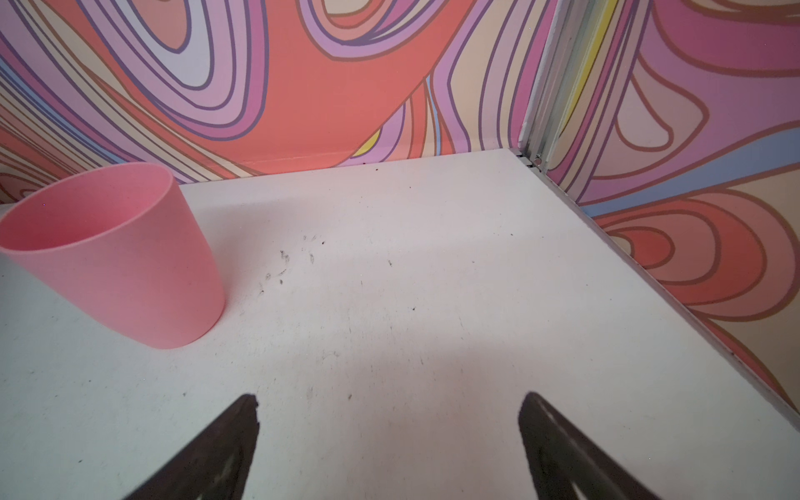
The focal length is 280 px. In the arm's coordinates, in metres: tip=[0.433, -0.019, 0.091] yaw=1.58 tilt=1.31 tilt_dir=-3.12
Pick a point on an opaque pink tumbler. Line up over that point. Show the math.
Opaque pink tumbler: at (104, 235)
Spot straight below the gripper: (387, 473)
Gap right in the image ~ -0.131 m
Gap up in the image ~ 0.069 m
Image right, in the arm's axes = (cos(yaw), sin(yaw)) = (cos(1.58), sin(1.58)) = (-0.009, 1.000)
Image up, in the arm's axes = (-sin(yaw), cos(yaw)) = (-1.000, -0.009)
Move = gap right * image right + gap up * image up = -0.131 * (-0.009, 1.000) + 0.069 * (-1.000, -0.009) = (-0.068, -0.132) m
New position = tip + move = (0.433, -0.019) + (-0.068, -0.132) = (0.365, -0.151) m
Length of the move = sqrt((-0.068)**2 + (-0.132)**2) = 0.148 m
Lined up before moving (within 0.02 m)? 0.148 >= 0.02, so no
